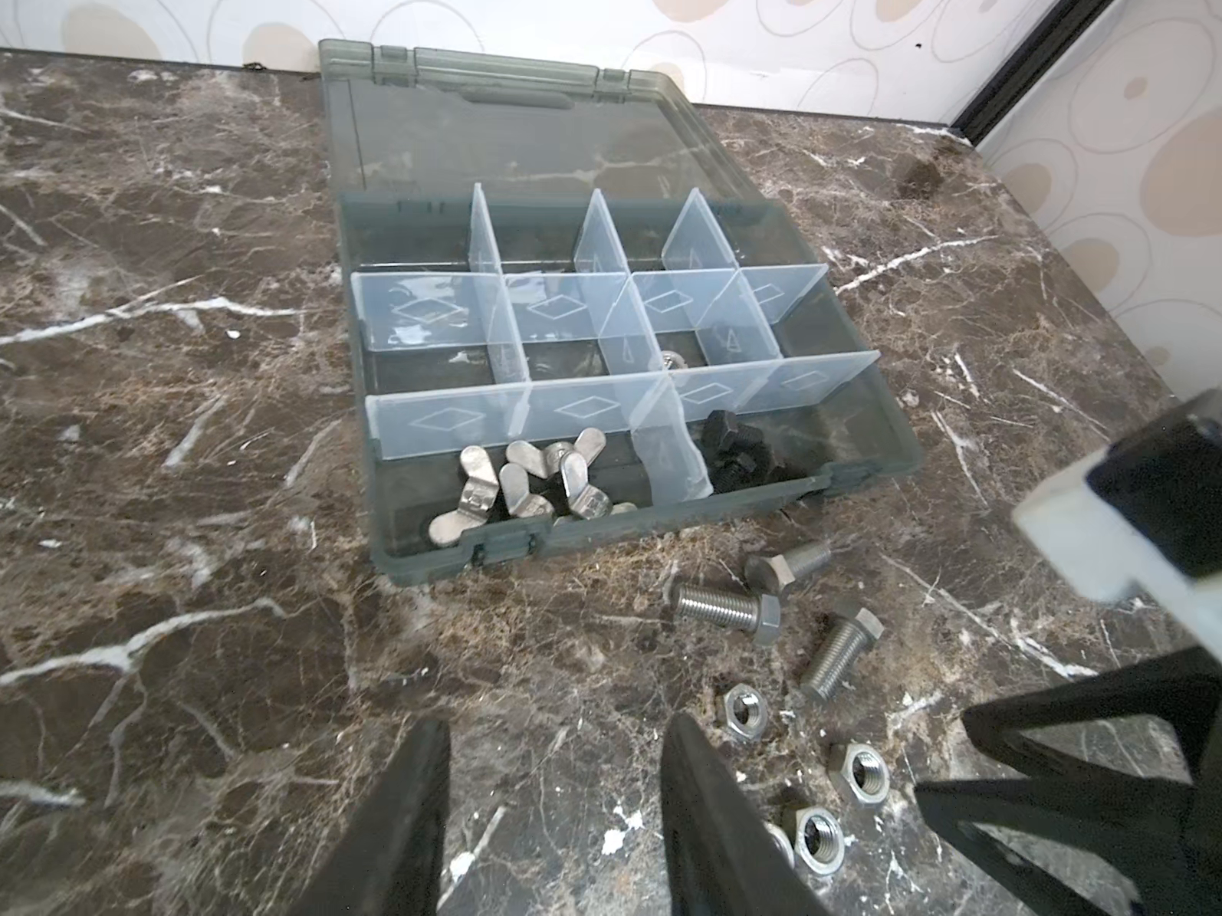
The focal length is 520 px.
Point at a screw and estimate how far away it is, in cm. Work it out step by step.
Position in the image: (736, 611)
Edges: (674, 608), (779, 622)
Span in pixels = sqrt((779 - 674)^2 + (622 - 608)^2) = 106 px
True span: about 5.1 cm
Depth = focal length * true span / span in pixels = 520 * 5.1 / 106 = 25.0 cm
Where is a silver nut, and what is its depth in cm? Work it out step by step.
Position in the image: (859, 773)
Edges: (828, 774), (888, 774)
Span in pixels = 888 - 828 = 60 px
True span: about 3.0 cm
Depth = focal length * true span / span in pixels = 520 * 3.0 / 60 = 26.0 cm
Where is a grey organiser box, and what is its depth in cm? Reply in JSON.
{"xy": [562, 240], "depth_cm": 33.9}
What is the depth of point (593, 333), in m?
0.33
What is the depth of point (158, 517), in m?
0.23
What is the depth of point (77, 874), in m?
0.18
